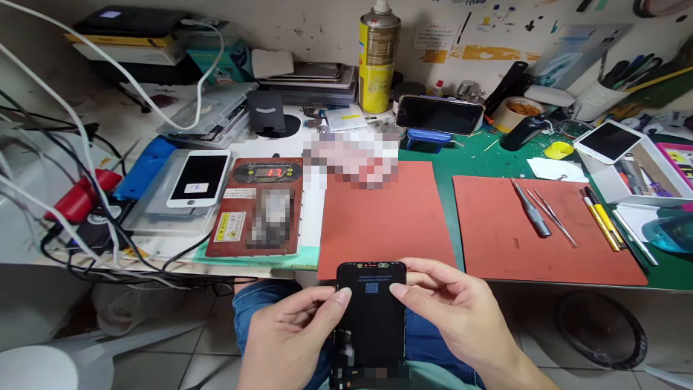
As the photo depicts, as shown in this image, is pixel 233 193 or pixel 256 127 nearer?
pixel 233 193

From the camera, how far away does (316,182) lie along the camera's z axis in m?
0.43

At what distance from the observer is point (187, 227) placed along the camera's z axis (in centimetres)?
38.1

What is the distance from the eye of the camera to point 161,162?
415mm

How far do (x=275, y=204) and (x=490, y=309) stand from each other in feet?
0.92

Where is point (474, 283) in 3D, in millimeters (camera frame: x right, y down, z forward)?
(119, 109, 210)

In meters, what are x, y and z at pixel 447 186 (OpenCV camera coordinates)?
(0.178, -0.021, 0.396)

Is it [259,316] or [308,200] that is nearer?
[259,316]

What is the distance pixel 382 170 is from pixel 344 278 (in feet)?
0.82

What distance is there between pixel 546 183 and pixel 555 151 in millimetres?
104

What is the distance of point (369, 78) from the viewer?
16.72 inches

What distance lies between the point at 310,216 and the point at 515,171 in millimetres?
385

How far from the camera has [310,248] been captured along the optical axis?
35.0 centimetres

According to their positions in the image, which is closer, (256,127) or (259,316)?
(259,316)

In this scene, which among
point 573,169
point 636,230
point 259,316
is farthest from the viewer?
point 573,169

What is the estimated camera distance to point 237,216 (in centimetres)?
32.5

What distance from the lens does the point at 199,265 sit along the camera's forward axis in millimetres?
390

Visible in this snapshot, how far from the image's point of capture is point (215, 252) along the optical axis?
0.996 feet

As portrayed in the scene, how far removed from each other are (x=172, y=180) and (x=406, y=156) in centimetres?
38.2

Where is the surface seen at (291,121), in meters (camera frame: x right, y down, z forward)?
(-0.112, -0.205, 0.507)

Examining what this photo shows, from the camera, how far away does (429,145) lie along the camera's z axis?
0.44 m

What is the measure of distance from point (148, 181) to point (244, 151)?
0.15 m

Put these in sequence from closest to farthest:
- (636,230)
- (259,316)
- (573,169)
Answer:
(259,316) → (636,230) → (573,169)
